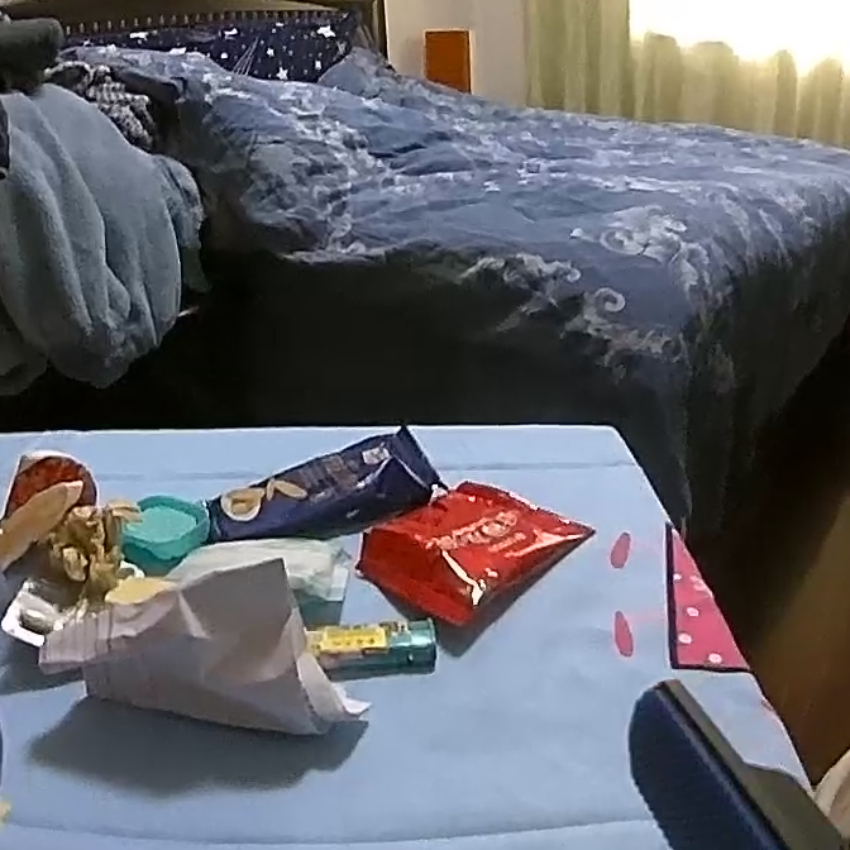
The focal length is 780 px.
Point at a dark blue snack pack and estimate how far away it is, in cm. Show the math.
Position in the image: (382, 477)
Edge pixels: (213, 539), (426, 460)
Span in pixels = √((426 − 213)² + (539 − 460)²) = 227 px
Actual span ≈ 12.9 cm
Distance = focal length × actual span / span in pixels = 780 × 12.9 / 227 = 44.3 cm
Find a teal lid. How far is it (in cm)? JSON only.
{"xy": [172, 528], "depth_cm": 41.6}
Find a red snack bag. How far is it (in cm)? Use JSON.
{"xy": [459, 550], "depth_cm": 36.8}
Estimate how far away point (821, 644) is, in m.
0.969
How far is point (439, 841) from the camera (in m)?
0.251
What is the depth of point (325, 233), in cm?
90.2
